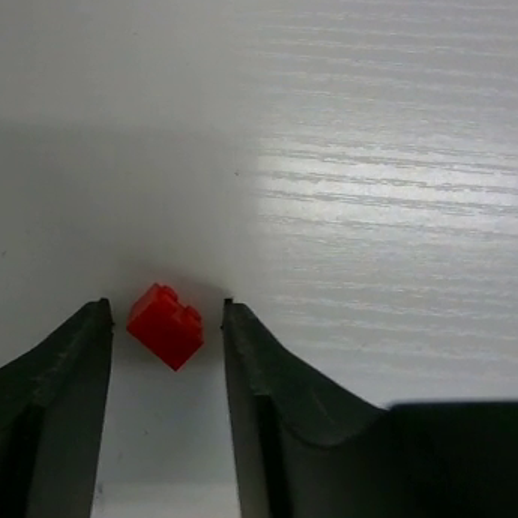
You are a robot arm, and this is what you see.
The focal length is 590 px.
width (the small red plastic brick at (167,326)): 0.018 meters
